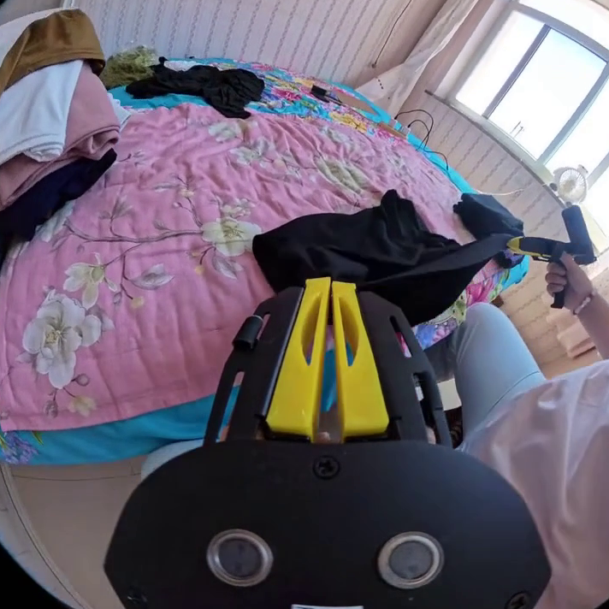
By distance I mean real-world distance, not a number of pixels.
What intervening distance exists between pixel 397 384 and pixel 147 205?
408 mm

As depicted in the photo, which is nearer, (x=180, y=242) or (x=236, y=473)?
(x=236, y=473)

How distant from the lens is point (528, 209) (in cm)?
101.3

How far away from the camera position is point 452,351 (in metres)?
0.500

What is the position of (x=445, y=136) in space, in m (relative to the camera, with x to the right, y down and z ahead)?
(1.049, -1.271, 1.328)

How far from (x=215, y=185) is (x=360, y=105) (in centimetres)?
131.0

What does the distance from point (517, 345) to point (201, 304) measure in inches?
22.60

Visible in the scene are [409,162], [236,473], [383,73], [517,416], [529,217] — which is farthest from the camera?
[383,73]

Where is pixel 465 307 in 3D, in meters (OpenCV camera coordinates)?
(0.381, 0.015, 0.490)

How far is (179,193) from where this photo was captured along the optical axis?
1.135 feet

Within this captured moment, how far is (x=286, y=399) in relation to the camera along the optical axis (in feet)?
0.232

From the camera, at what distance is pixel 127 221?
29.0 centimetres

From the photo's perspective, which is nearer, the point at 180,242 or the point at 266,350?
the point at 266,350

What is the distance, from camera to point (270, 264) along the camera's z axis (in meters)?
0.336

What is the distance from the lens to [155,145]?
389mm

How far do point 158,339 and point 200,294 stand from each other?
0.076 meters

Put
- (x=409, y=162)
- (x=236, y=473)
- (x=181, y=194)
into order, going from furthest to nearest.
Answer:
1. (x=409, y=162)
2. (x=181, y=194)
3. (x=236, y=473)

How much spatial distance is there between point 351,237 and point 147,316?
340 mm

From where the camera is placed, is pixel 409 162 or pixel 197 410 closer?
pixel 197 410

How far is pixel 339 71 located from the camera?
4.132ft

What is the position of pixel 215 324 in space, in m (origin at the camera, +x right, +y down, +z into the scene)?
(-0.106, 0.025, 0.281)

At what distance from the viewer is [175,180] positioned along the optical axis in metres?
0.359

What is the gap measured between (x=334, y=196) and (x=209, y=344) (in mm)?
403
